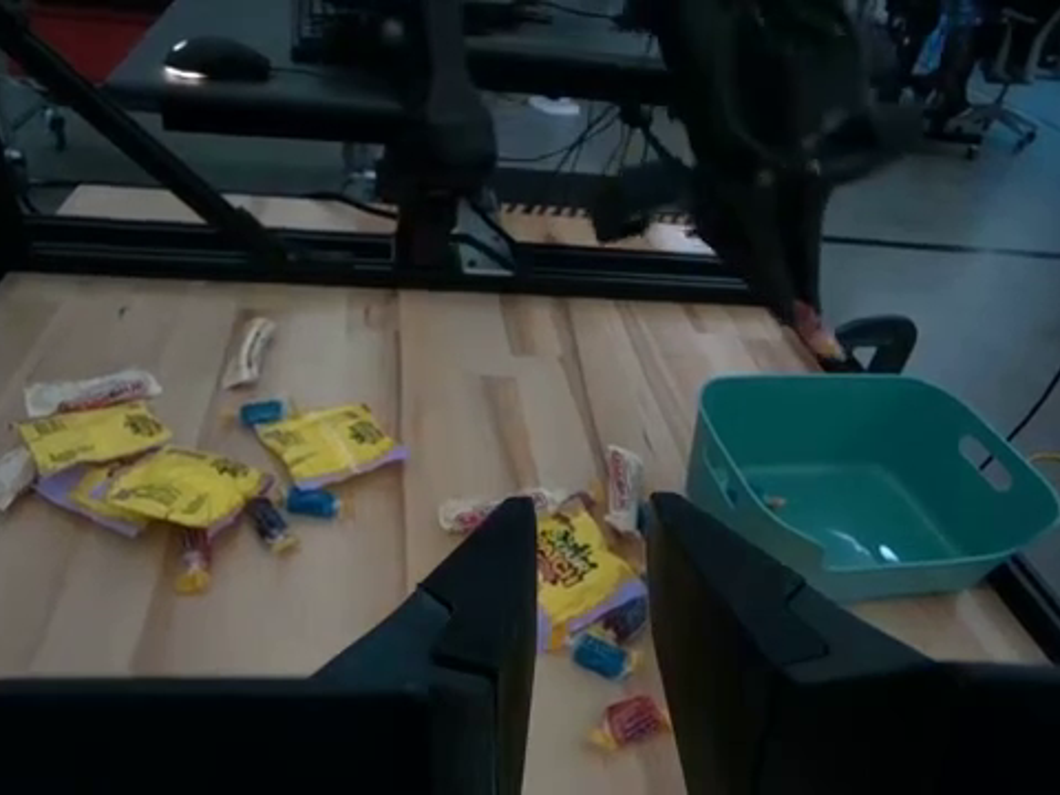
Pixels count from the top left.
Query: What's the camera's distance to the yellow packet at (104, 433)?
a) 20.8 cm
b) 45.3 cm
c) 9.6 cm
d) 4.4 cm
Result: b
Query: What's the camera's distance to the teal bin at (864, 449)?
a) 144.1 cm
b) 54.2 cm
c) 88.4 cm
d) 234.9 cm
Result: b
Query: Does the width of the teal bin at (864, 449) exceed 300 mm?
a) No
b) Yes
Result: a
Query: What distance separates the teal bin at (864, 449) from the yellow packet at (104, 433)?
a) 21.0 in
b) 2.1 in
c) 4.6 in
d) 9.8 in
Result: a
